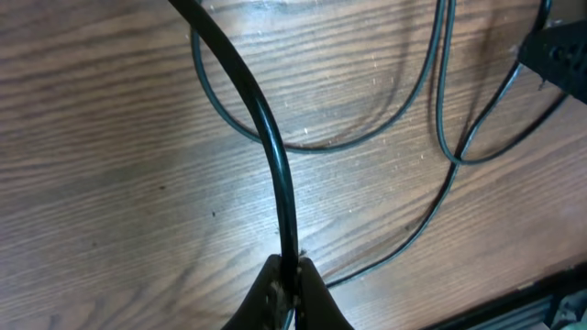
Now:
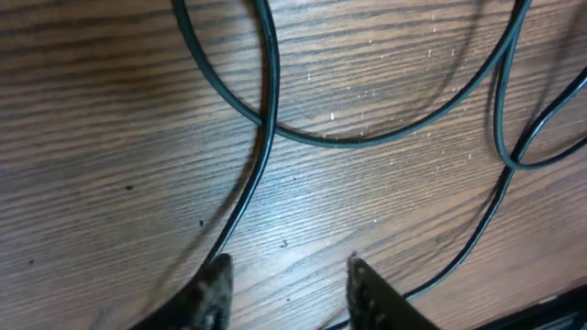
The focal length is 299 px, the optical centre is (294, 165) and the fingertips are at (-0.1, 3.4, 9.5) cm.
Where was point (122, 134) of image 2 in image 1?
[157, 149]
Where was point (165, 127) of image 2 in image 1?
[187, 144]
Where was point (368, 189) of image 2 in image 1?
[341, 185]
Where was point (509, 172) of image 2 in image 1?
[454, 168]
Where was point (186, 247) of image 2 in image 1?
[203, 233]
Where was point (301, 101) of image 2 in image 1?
[281, 121]
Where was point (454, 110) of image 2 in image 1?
[401, 121]
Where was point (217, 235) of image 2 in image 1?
[227, 223]
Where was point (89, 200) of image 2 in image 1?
[135, 197]
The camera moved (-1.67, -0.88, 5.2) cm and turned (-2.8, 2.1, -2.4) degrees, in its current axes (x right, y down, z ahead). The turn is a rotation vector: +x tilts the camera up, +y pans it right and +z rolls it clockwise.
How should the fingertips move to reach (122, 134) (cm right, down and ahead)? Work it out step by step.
Match in image 1: (157, 149)
Lens distortion: small
Corrected for the turn = (157, 149) rotated by (2.8, -2.1, 2.4) degrees = (144, 128)
Parallax in x = 144 - 122 = 22 px
Pixels from centre = 144 - 294 = -150 px
Depth = (focal length * move right - pixels from centre * move ahead) / parallax = (299 * (-1.67) - (-150) * 5.2) / 22 = (-499.33 - (-780)) / 22 = 280.67 / 22 = 12.8 cm
Right of the camera = (x - centre x) * depth / focal length = (122 - 294) * 12.8 / 299 = -7.4 cm
Down from the camera = (y - centre y) * depth / focal length = (134 - 165) * 12.8 / 299 = -1.3 cm
From the fingertips = (right, down, depth) - fingertips = (-7.4, -1.3, 12.8) - (-0.1, 3.4, 9.5) = (-7.3, -4.7, 3.3) cm
Between the fingers? no
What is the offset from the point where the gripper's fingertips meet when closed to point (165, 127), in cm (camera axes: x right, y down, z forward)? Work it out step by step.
Match in image 1: (187, 144)
Lens distortion: small
Corrected for the turn = (187, 144) rotated by (2.8, -2.1, 2.4) degrees = (175, 124)
Parallax in x = 175 - 165 = 10 px
Pixels from centre = 175 - 294 = -119 px
Depth = (focal length * move right - pixels from centre * move ahead) / parallax = (299 * (-1.67) - (-119) * 5.2) / 10 = (-499.33 - (-618.8)) / 10 = 119.47 / 10 = 11.9 cm
Right of the camera = (x - centre x) * depth / focal length = (165 - 294) * 11.9 / 299 = -5.1 cm
Down from the camera = (y - centre y) * depth / focal length = (127 - 165) * 11.9 / 299 = -1.5 cm
From the fingertips = (right, down, depth) - fingertips = (-5.1, -1.5, 11.9) - (-0.1, 3.4, 9.5) = (-5.0, -4.9, 2.4) cm
Between the fingers? no
